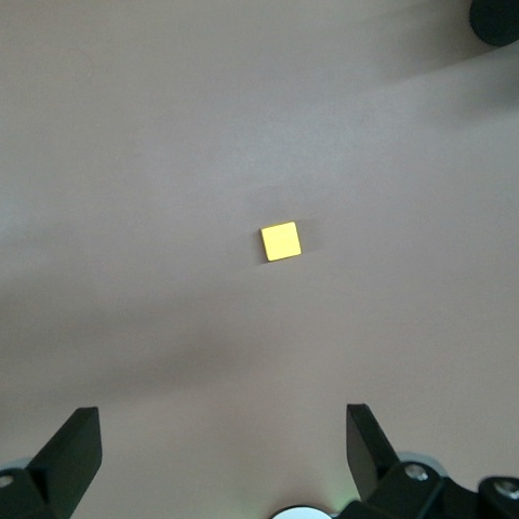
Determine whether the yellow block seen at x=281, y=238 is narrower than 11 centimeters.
Yep.

